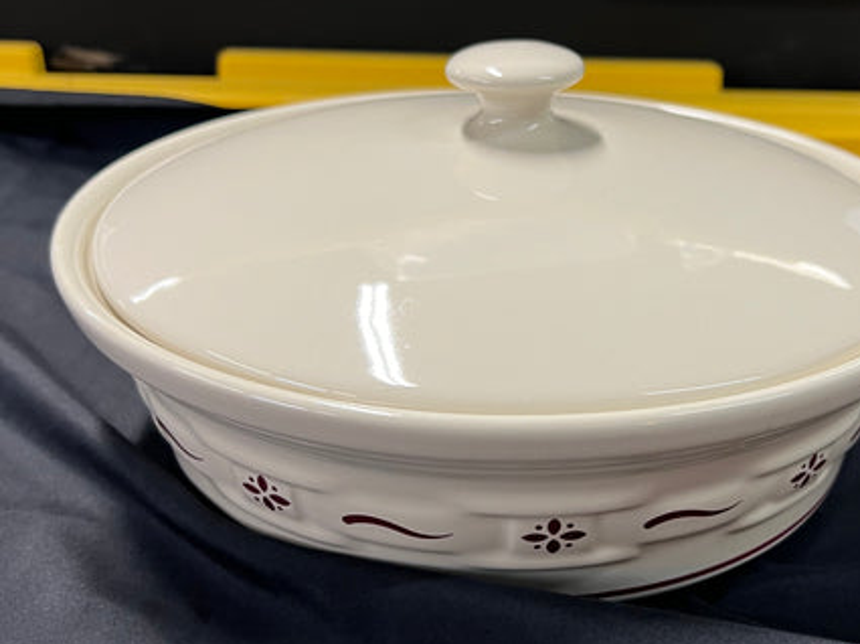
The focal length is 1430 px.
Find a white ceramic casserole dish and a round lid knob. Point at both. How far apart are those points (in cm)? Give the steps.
White ceramic casserole dish: at (506, 325), depth ≈ 39.4 cm
Round lid knob: at (521, 94), depth ≈ 46.0 cm
Offset in the image plane ≈ 7.2 cm
Depth offset = 46.0 - 39.4 = 6.6 cm
Straight-line distance = sqrt(offset in the image plane^2 + depth offset^2) = sqrt(7.2^2 + 6.6^2) = 9.8 cm
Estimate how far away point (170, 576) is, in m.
0.454
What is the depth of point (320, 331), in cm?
39.4
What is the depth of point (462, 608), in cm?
41.9
